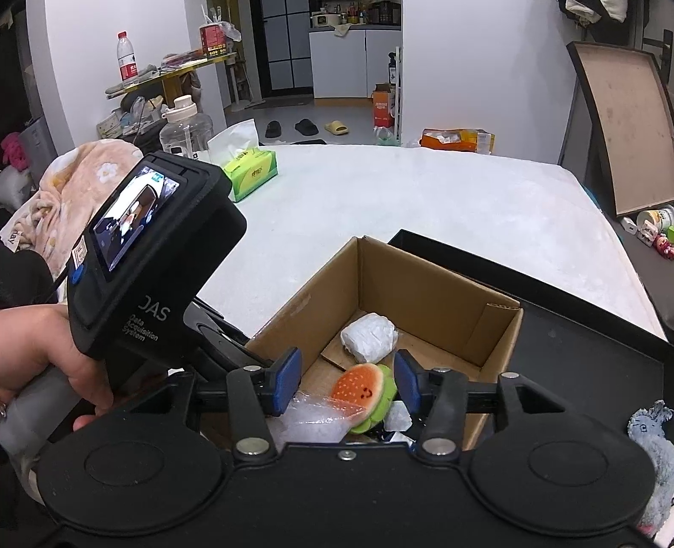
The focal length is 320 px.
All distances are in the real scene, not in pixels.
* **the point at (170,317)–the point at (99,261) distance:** 0.041 m.
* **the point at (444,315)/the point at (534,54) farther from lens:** The point at (534,54).
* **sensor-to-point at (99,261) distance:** 0.105 m.
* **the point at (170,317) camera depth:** 0.112 m.
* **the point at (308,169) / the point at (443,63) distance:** 1.110 m.
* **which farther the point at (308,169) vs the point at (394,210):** The point at (308,169).
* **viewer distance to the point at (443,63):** 1.198 m.
